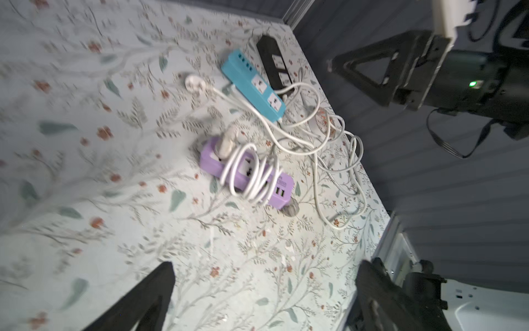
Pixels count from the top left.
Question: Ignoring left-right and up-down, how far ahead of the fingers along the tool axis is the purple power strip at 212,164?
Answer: 19.6 cm

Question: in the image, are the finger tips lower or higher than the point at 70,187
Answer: lower

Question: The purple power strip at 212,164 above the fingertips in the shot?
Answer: yes

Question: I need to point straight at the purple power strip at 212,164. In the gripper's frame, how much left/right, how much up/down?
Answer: left by 8.1 cm; down by 4.2 cm

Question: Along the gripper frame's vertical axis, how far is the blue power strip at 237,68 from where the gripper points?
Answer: up by 8.2 cm

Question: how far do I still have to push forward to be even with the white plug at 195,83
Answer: 29.3 cm

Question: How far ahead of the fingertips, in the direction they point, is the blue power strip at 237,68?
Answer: 35.2 cm

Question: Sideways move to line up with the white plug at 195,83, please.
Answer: left by 12.2 cm

